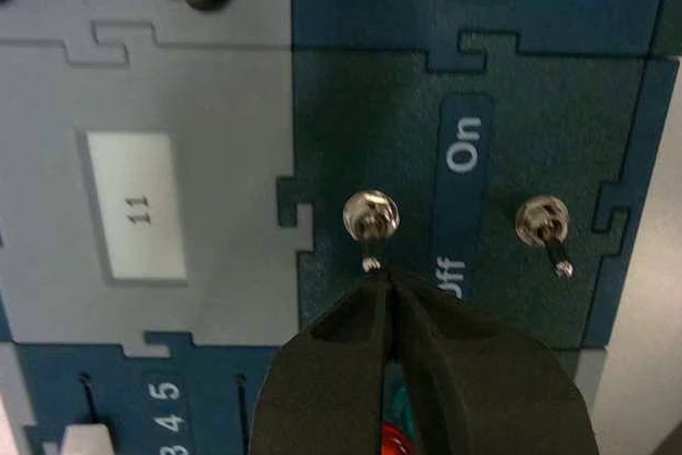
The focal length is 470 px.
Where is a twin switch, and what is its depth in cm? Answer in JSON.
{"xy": [541, 224], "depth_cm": 14.5}
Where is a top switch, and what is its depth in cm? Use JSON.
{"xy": [370, 217], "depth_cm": 14.8}
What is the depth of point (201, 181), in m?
0.146
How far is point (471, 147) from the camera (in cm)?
14.1
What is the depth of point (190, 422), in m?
0.178
